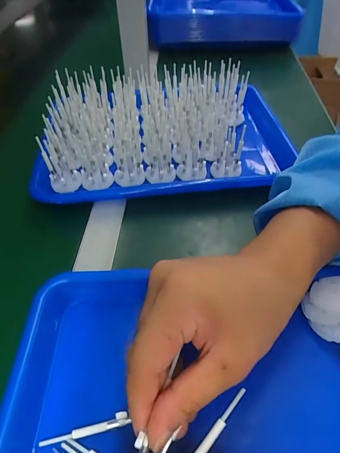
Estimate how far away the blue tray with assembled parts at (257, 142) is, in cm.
44.2
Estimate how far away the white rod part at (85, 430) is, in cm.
21.9
